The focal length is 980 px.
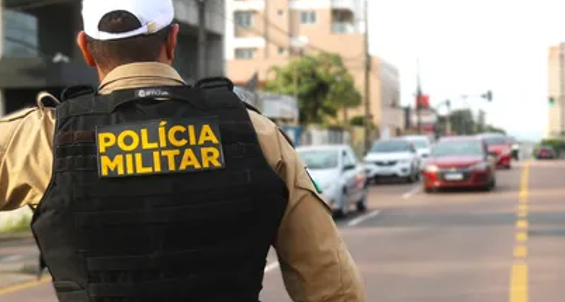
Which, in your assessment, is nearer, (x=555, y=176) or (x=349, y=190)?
(x=349, y=190)

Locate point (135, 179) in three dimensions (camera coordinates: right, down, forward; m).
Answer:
(-0.34, 0.07, 2.28)

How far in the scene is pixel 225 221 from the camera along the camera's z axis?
2.33 meters

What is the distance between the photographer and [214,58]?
126 feet

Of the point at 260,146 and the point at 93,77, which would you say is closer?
the point at 260,146

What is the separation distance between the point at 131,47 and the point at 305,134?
47795 mm

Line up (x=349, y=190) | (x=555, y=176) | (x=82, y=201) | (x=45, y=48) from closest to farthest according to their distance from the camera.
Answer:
(x=82, y=201) → (x=349, y=190) → (x=45, y=48) → (x=555, y=176)

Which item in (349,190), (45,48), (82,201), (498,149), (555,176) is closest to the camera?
(82,201)

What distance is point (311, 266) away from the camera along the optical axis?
2442mm

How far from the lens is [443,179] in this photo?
27759 millimetres

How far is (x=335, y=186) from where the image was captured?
20.3 meters

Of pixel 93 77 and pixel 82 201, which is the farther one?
pixel 93 77

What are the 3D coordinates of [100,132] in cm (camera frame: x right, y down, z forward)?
(-43, -4, 229)

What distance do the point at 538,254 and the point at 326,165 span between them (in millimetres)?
7933

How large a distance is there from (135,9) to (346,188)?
18.7m

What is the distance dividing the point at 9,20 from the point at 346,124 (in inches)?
1549

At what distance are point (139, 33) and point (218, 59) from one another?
36.2 m

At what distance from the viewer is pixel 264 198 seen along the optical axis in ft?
7.74

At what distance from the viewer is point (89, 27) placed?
242 centimetres

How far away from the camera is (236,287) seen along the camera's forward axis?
238 centimetres

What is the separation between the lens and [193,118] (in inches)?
92.7

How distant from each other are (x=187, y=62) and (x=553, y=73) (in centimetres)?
4940

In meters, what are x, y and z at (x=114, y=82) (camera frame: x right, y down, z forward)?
(-0.42, -0.17, 2.42)
